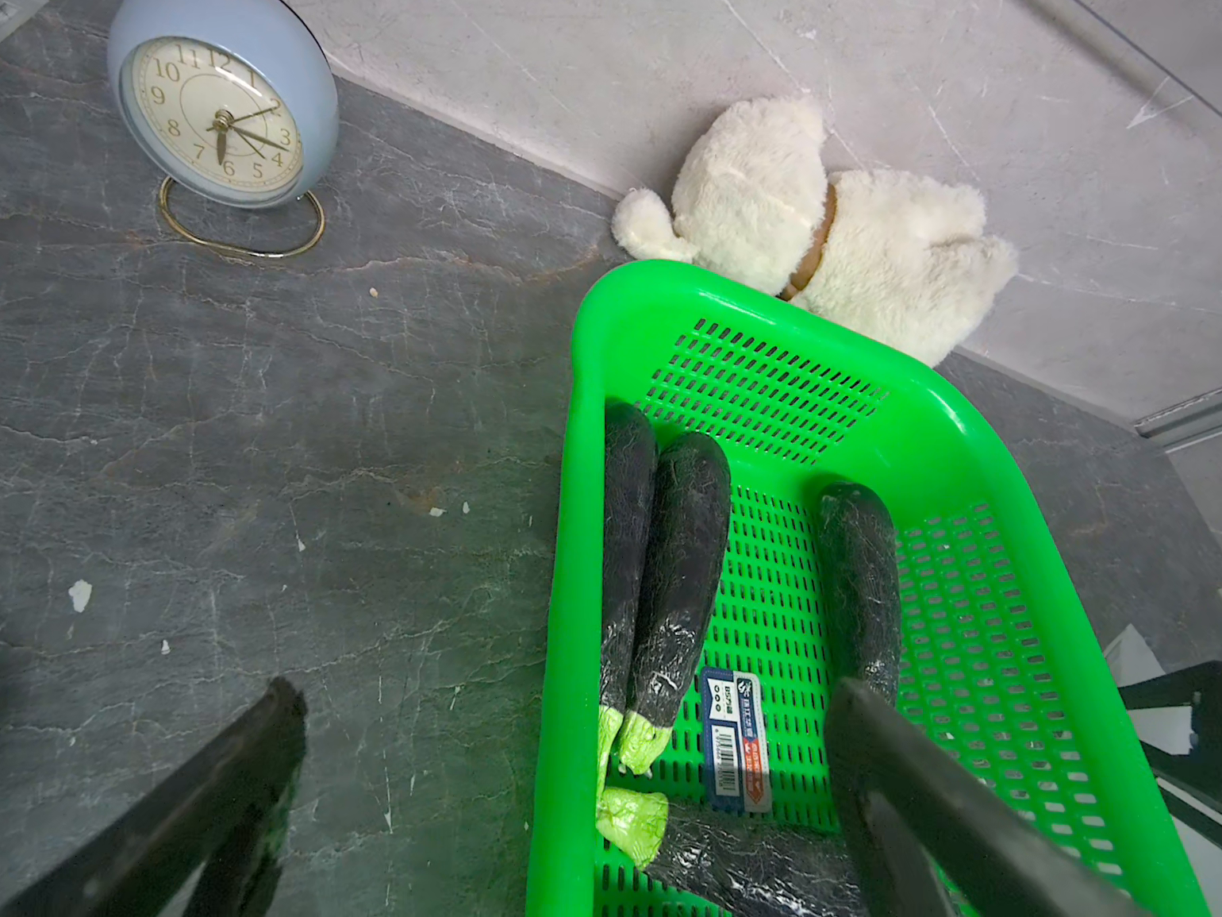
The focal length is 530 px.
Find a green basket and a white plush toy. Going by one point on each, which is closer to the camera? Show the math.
Green basket: pixel (818, 406), depth ~ 30.9 cm
White plush toy: pixel (897, 267), depth ~ 36.7 cm
Compare the depths: 30.9 < 36.7
Closer to the camera: green basket
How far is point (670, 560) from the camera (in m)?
0.246
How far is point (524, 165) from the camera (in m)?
0.398
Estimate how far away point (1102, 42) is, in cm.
35.0
